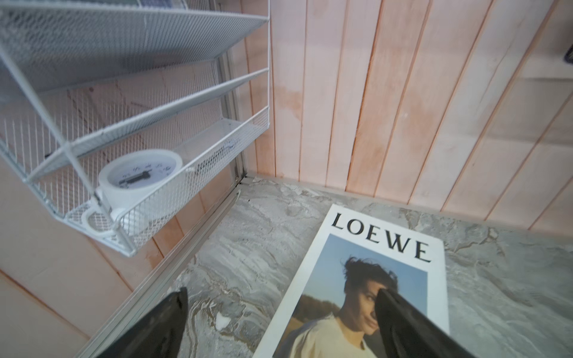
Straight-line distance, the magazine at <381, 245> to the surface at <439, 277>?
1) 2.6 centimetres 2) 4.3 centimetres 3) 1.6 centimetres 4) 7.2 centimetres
4
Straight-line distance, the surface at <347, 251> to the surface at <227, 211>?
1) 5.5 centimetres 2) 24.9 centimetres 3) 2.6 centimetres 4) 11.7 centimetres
2
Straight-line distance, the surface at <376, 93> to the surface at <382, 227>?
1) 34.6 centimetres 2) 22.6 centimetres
2
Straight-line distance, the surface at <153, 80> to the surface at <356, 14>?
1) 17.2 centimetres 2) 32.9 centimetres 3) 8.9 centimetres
2
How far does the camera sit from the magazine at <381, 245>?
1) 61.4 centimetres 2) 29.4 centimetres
2
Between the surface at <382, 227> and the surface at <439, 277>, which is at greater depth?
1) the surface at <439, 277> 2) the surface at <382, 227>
2
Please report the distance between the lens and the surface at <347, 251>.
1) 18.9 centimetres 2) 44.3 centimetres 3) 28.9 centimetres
3
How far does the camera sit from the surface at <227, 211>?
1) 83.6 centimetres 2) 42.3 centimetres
2
